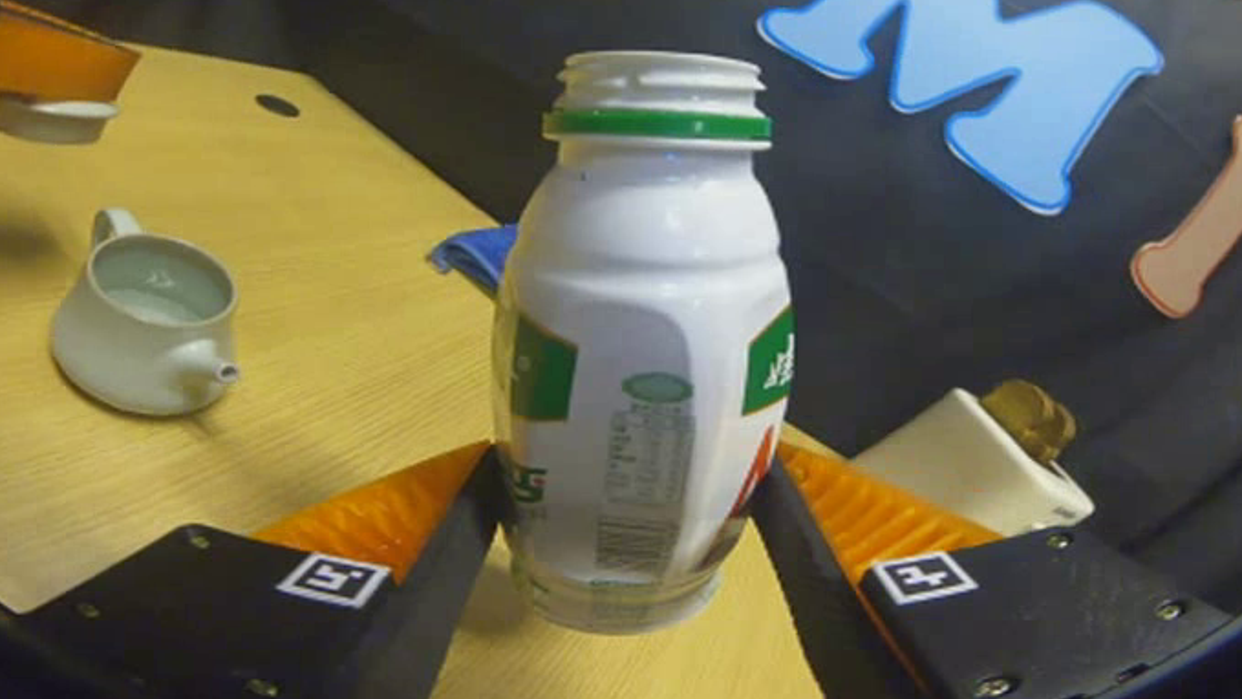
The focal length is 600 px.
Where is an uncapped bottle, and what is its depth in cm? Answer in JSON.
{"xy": [641, 354], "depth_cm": 9.8}
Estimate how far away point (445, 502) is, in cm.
11.3
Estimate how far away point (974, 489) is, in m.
0.351
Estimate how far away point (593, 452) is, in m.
0.107
